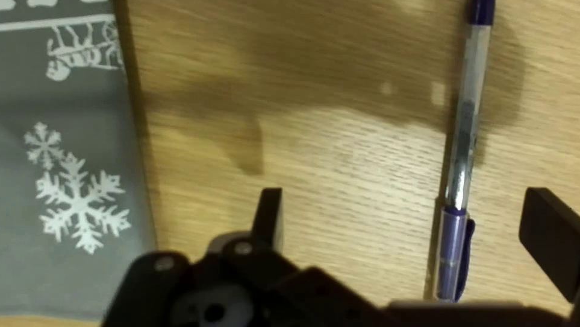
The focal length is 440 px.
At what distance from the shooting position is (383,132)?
0.180 m

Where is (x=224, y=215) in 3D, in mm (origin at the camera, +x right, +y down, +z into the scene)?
(-28, 22, 193)

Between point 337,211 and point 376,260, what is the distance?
0.032m

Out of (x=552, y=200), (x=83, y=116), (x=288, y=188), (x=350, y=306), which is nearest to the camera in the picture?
(x=350, y=306)

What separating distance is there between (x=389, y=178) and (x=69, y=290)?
140 millimetres

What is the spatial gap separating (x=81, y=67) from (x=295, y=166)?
0.287 feet

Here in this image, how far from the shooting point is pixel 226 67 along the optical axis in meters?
0.170

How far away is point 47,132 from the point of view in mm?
169

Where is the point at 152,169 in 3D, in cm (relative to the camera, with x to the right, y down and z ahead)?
(-5.6, 0.3, 18.6)

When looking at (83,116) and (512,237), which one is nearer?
(83,116)

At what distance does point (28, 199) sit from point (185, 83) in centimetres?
7.5

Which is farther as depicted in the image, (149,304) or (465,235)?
(465,235)

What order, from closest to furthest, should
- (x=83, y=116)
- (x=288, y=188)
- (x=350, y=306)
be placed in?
(x=350, y=306) < (x=83, y=116) < (x=288, y=188)

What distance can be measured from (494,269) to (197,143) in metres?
0.148

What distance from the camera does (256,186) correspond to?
188 millimetres

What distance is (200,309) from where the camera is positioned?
0.377 ft

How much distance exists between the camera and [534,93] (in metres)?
0.174

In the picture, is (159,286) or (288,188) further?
(288,188)

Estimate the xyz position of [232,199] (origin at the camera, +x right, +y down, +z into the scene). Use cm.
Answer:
(-2.4, 1.5, 19.1)

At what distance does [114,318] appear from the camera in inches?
3.64

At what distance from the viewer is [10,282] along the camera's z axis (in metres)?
0.190

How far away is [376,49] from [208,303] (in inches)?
4.32

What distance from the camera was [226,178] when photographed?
18.7 centimetres
